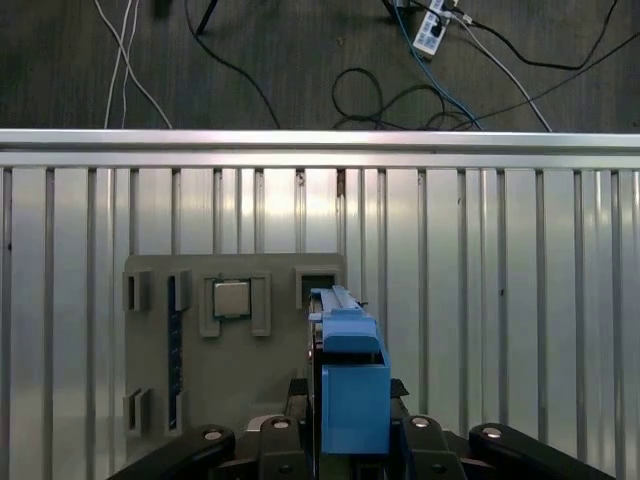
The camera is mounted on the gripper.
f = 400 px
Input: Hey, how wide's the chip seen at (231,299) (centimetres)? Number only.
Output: 3
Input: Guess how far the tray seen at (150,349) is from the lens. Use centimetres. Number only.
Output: 37
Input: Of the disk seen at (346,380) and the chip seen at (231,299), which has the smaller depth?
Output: disk
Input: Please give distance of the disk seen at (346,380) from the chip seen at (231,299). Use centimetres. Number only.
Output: 26
